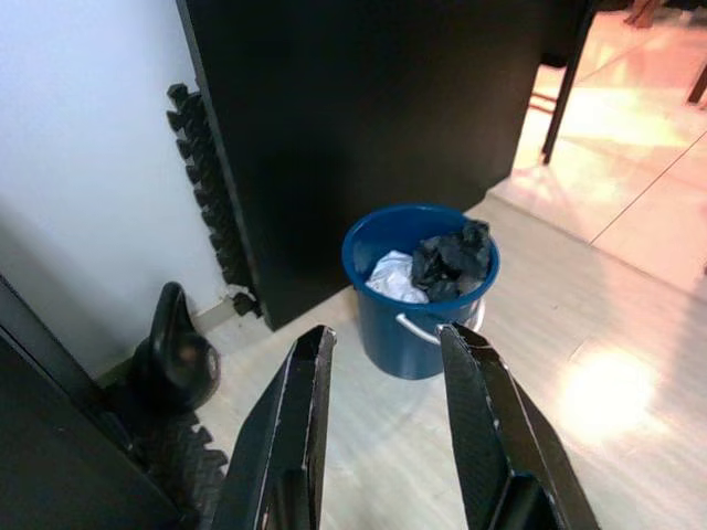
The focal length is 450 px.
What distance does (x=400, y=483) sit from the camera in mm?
835

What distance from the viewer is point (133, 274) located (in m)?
0.86

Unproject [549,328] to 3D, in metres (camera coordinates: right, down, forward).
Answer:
(0.456, 0.146, 1.077)

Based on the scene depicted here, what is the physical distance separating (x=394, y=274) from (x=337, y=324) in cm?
21.2

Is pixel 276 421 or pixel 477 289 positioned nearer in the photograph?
pixel 276 421

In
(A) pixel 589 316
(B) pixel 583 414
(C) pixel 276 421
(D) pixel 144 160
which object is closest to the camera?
(C) pixel 276 421

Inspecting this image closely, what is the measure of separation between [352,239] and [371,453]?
41.2 cm

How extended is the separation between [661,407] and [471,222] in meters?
0.55

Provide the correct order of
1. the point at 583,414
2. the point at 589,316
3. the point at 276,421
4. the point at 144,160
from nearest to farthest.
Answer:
the point at 276,421 → the point at 144,160 → the point at 583,414 → the point at 589,316

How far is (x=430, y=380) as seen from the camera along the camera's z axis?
0.98 m

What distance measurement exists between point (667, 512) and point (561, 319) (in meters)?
0.43

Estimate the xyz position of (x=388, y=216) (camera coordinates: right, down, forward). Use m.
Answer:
(0.068, -0.104, 0.960)

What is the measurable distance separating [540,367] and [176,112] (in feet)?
2.88

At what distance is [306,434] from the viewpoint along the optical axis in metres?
0.07

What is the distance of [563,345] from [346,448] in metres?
0.55

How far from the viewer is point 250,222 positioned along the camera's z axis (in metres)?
0.83

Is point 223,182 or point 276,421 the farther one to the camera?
point 223,182

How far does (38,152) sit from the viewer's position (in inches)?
25.77

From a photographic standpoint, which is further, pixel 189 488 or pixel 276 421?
pixel 189 488

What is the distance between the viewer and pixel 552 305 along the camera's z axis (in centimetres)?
112.9

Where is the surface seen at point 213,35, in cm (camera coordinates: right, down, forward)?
(-18.9, -30.8, 60.9)

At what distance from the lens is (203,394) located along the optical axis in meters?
0.92

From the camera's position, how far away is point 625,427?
898mm
